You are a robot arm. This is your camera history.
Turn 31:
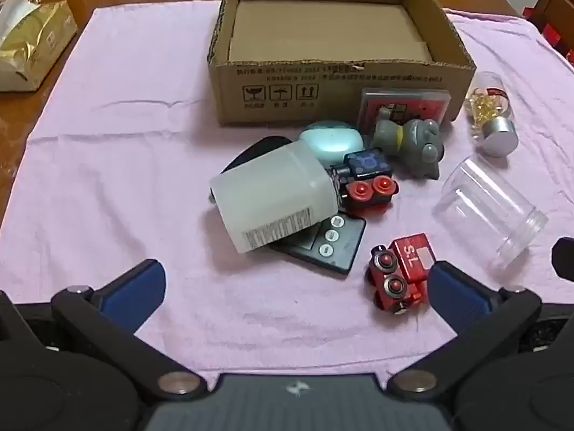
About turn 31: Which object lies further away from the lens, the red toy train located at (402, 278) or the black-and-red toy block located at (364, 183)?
the black-and-red toy block

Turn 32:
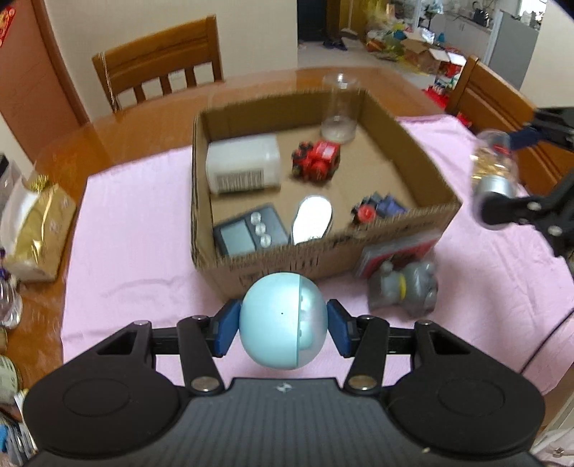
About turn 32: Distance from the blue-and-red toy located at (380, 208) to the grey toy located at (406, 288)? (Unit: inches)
about 3.3 inches

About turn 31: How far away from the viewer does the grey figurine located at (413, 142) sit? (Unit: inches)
about 13.5 inches

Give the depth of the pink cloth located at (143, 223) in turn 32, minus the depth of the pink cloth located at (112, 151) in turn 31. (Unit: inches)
-2.2 inches

